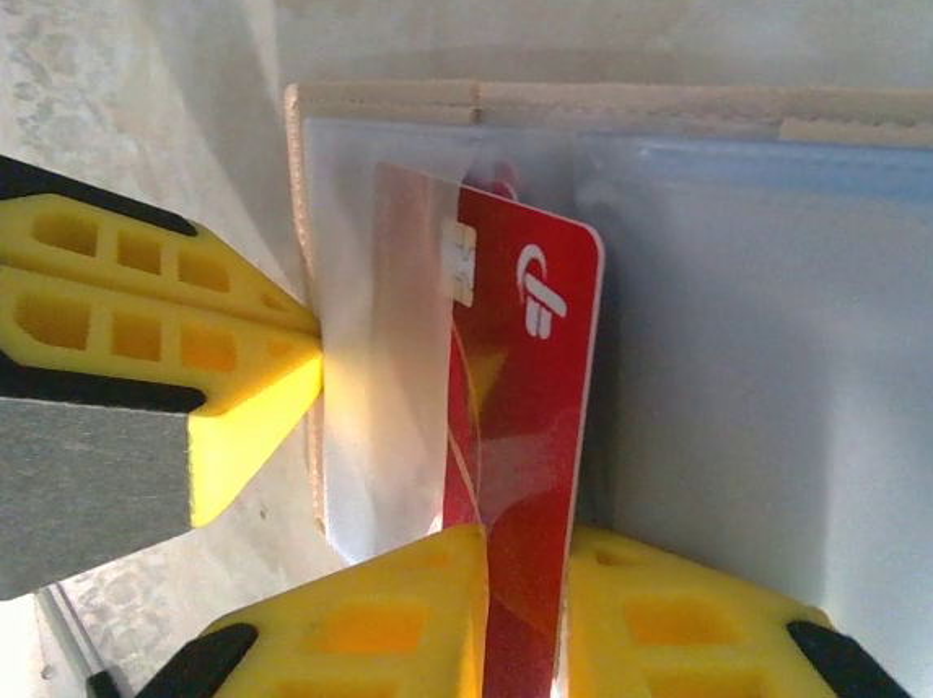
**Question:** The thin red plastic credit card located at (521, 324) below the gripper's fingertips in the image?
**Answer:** no

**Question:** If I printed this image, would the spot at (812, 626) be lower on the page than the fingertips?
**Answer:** yes

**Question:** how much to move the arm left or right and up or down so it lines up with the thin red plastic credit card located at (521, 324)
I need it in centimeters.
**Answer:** 0.1 to the left / 3.7 up

